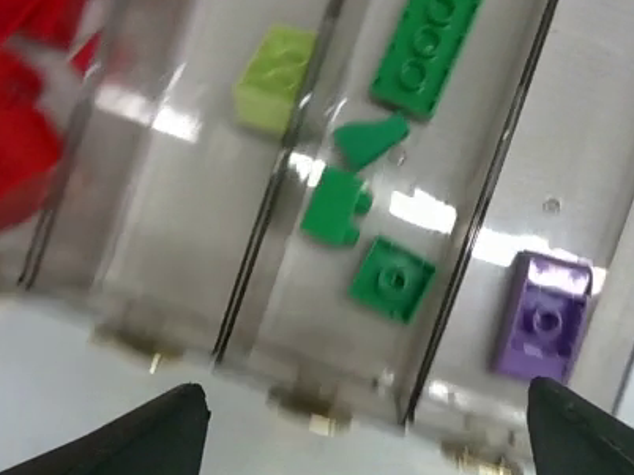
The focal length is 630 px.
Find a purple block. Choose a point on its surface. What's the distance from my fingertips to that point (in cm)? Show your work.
Where the fingertips would meet: at (366, 396), depth: about 14.9 cm
Purple block: at (551, 287), depth: about 28.2 cm
Forward = object depth - fingertip depth = 28.2 - 14.9 = 13.3 cm
Right of the fingertips: about 7.9 cm
Down from the fingertips: about -3.2 cm
Total distance = sqrt(forward^2 + right^2 + down^2) = sqrt(13.3^2 + 7.9^2 + (-3.2)^2) = 15.8 cm
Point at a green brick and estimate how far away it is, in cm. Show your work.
Pixel: (442, 3)
Edge pixels: (397, 29), (458, 55)
Apparent size = sqrt((458 - 397)^2 + (55 - 29)^2) = 66 px
True size: about 3.1 cm
Depth = focal length * true size / apparent size = 630 * 3.1 / 66 = 29.6 cm
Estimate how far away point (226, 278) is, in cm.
30.2
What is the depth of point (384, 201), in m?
0.301
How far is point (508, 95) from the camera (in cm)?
29.9
